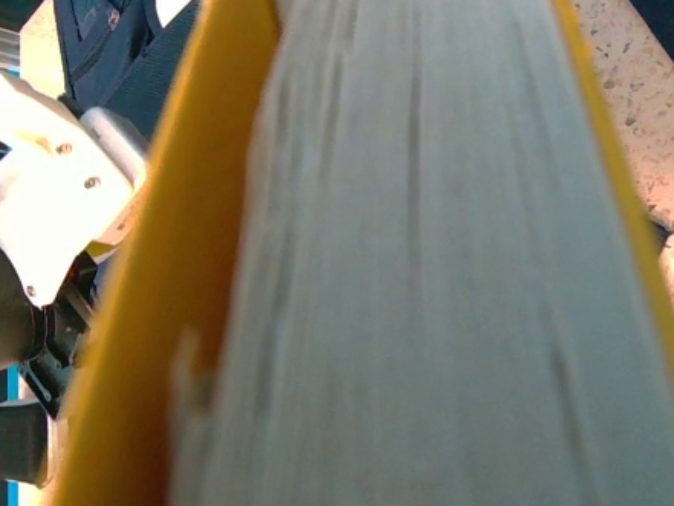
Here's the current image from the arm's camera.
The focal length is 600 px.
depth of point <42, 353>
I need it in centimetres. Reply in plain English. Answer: Close to 28.0 centimetres.
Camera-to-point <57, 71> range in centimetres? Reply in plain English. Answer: The camera is 67.3 centimetres from point <57, 71>.
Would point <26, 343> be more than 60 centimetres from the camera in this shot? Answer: No.
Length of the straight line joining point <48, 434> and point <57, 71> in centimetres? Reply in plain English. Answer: I get 38.4 centimetres.
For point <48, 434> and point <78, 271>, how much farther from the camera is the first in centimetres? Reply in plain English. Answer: About 27.0 centimetres.
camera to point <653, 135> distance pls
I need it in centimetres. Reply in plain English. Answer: Close to 20.6 centimetres.
